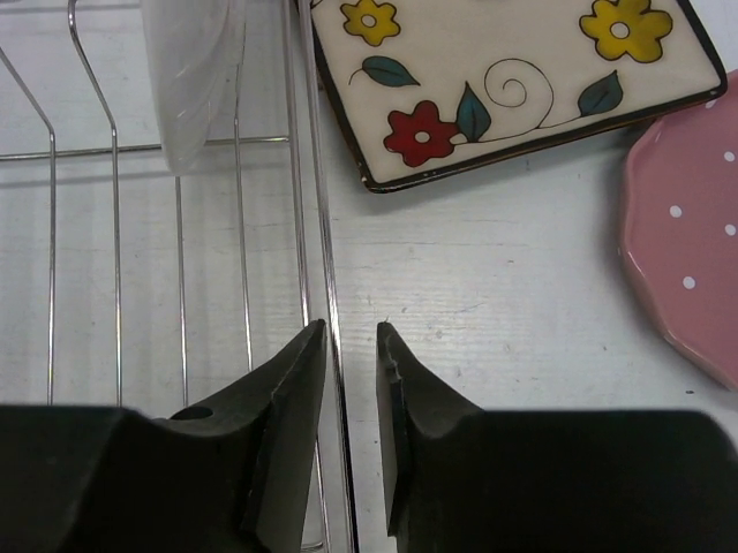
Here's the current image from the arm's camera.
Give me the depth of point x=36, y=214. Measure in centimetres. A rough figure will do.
About 24 cm
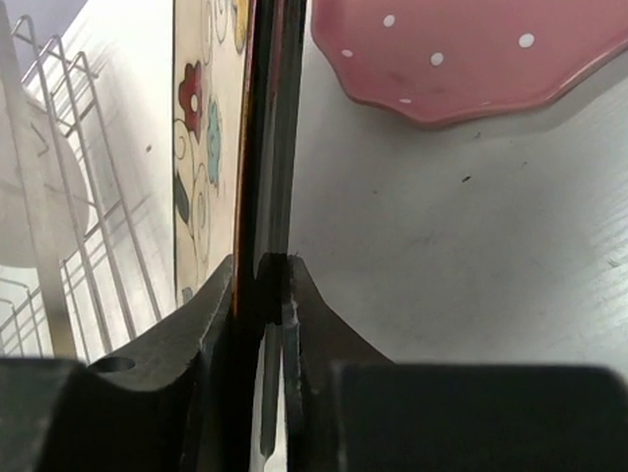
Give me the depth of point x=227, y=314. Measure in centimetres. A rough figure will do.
About 10 cm
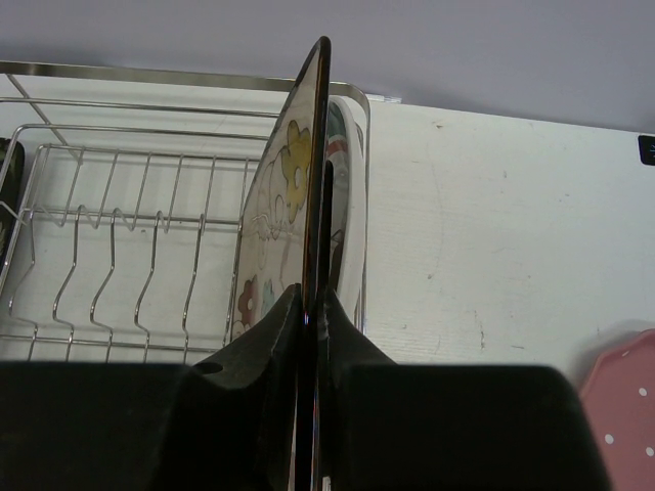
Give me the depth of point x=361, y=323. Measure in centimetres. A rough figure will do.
About 35 cm
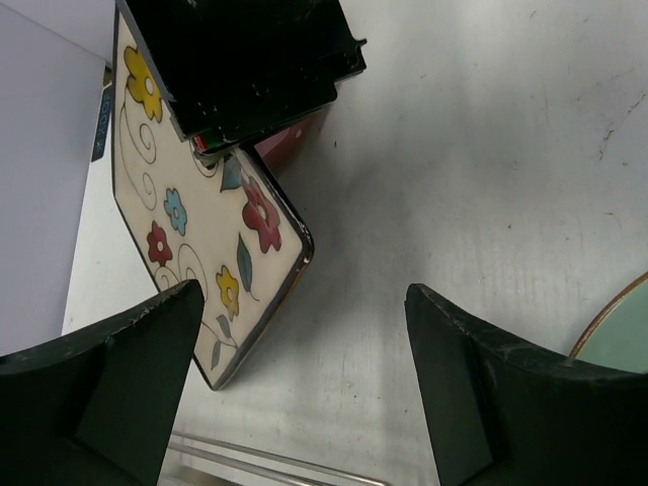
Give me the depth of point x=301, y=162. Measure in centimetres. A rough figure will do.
About 31 cm
